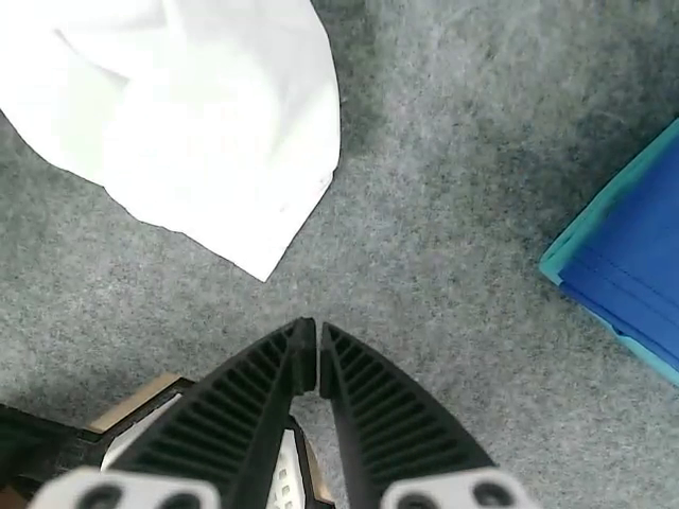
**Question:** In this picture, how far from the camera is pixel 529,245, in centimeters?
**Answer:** Approximately 23.2 cm.

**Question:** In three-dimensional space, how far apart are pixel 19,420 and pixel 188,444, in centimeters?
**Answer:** I'd say 22.9 cm.

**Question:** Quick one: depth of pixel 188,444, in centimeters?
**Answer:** 8.6 cm, roughly.

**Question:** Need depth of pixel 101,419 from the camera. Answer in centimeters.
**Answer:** Estimated at 25.8 cm.

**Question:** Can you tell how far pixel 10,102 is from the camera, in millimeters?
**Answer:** 201 mm from the camera.

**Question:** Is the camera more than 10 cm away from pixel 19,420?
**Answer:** yep

